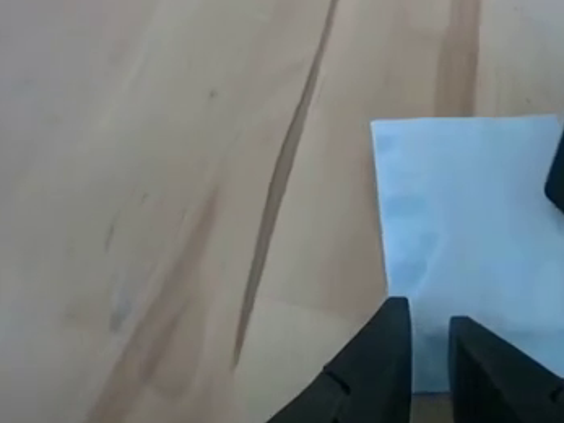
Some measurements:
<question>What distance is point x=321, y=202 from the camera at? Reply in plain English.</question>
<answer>The depth of point x=321, y=202 is 101 mm.</answer>
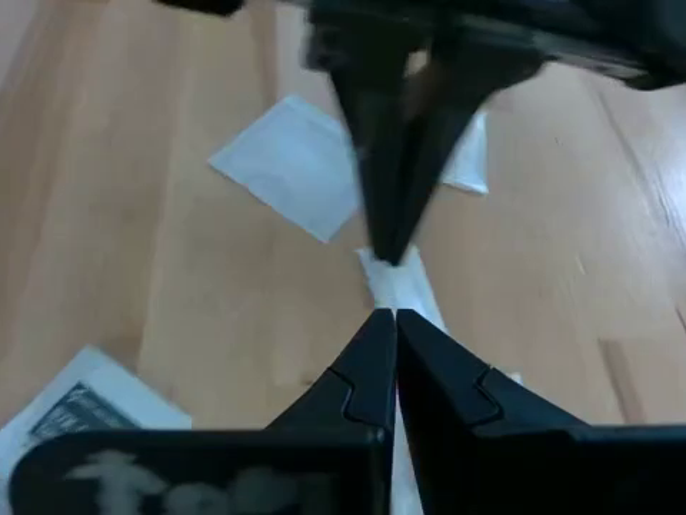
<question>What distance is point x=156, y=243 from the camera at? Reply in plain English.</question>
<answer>The depth of point x=156, y=243 is 185 mm.</answer>
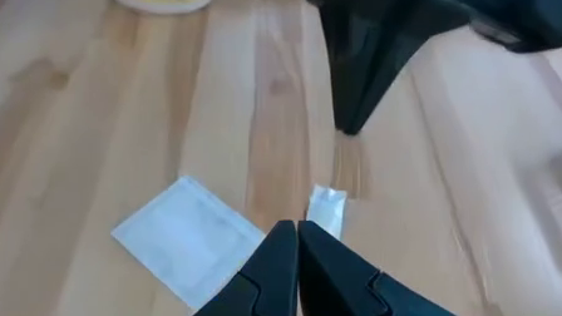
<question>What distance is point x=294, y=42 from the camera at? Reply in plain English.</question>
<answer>The depth of point x=294, y=42 is 374 mm.</answer>
